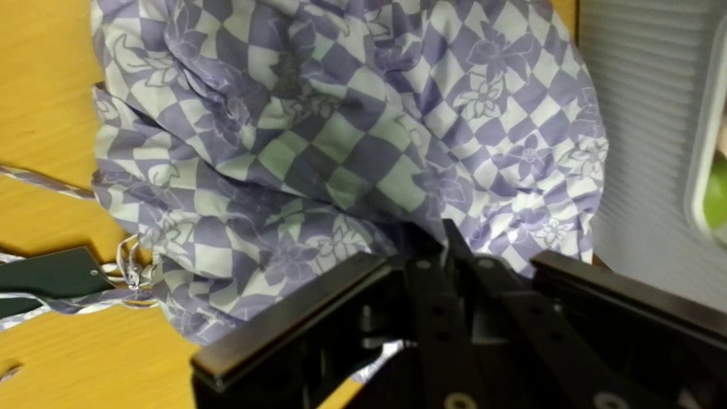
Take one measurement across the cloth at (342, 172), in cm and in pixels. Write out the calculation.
Physical size ≈ 26.5 cm
Edges: (95, 172), (604, 172)
Size in pixels = 604 − 95 = 509 px
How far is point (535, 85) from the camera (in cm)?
19.9
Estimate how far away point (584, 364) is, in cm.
7.8
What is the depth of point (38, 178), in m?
0.220
